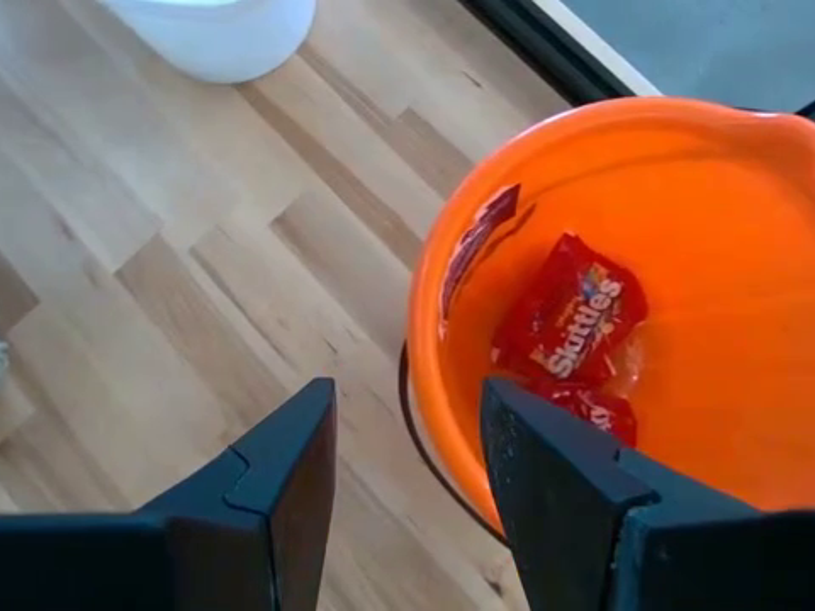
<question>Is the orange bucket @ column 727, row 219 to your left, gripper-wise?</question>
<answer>Nope</answer>
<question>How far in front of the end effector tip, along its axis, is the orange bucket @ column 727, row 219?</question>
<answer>Around 4.8 inches</answer>
